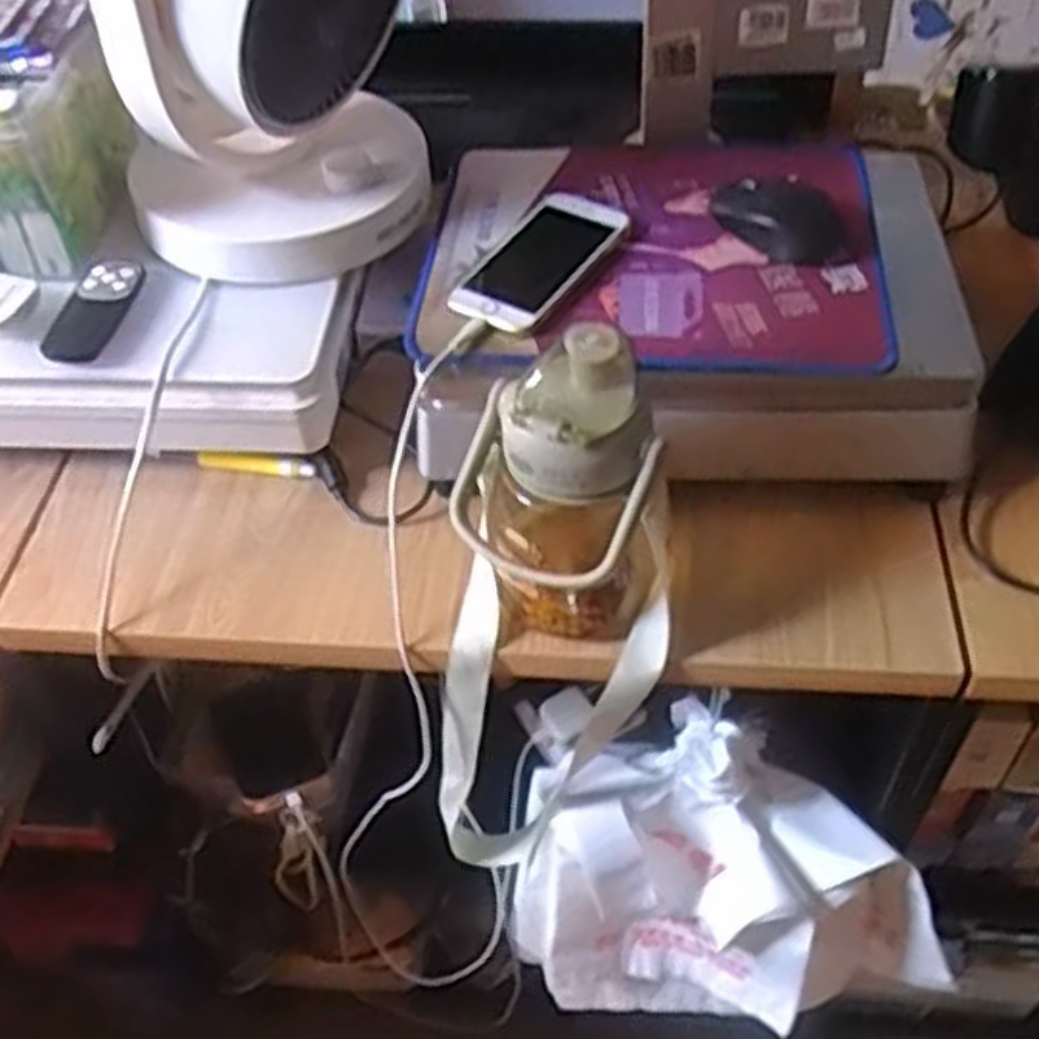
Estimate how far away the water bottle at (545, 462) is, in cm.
61.0
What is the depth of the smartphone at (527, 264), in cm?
72.6
